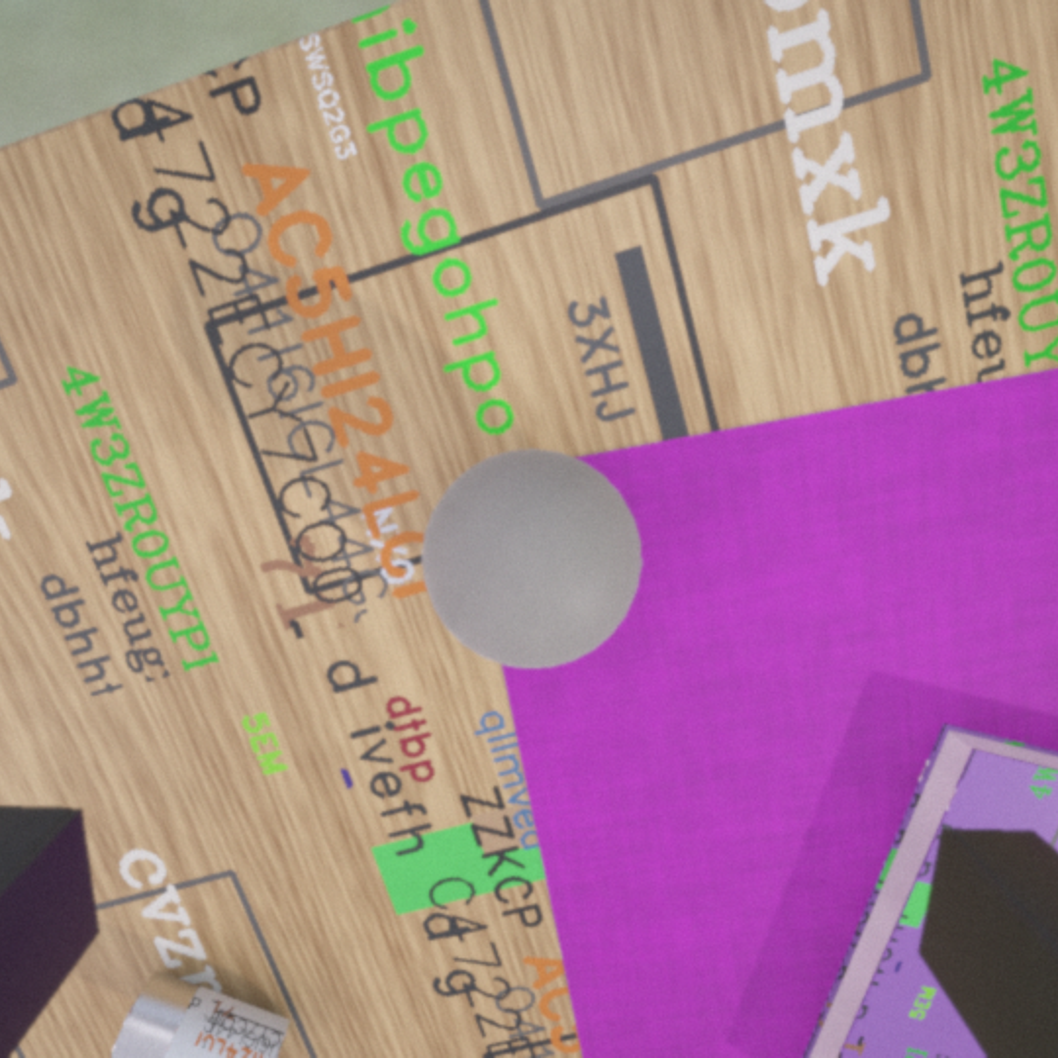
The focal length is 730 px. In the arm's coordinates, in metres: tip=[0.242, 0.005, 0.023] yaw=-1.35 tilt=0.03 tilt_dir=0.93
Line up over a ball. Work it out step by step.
Ball: at (531, 559)
Going straight down, the gripper lands at: (522, 610)
Error right in the image ≈ 0.003 m
Error up in the image ≈ 0.012 m
Image right, in the arm's axes = (cos(yaw), sin(yaw)) = (cos(-1.35), sin(-1.35)) = (0.219, -0.976)
Image up, in the arm's axes = (-sin(yaw), cos(yaw)) = (0.976, 0.219)
Move = error right × image right + error up × image up = 0.003 × (0.219, -0.976) + 0.012 × (0.976, 0.219) = (0.012, 0.000) m
Goal = tip + move = (0.242, 0.005) + (0.012, 0.000) = (0.254, 0.005) m
Length of the move = √(0.012² + 0.000²) = 0.012 m
Lined up before the move (within 0.02 m)? 0.012 < 0.02, so yes
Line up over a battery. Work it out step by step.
Battery: at (196, 1023)
Going straight down, the gripper lands at: (522, 610)
Error right in the image ≈ -0.104 m
Error up in the image ≈ -0.160 m
Image right, in the arm's axes = (cos(yaw), sin(yaw)) = (cos(-1.35), sin(-1.35)) = (0.219, -0.976)
Image up, in the arm's axes = (-sin(yaw), cos(yaw)) = (0.976, 0.219)
Move = error right × image right + error up × image up = -0.104 × (0.219, -0.976) + (-0.160) × (0.976, 0.219) = (-0.179, 0.066) m
Goal = tip + move = (0.242, 0.005) + (-0.179, 0.066) = (0.063, 0.071) m
Length of the move = √((-0.179)² + 0.066²) = 0.191 m
Lined up before the move (within 0.02 m)? 0.191 ≥ 0.02, so no
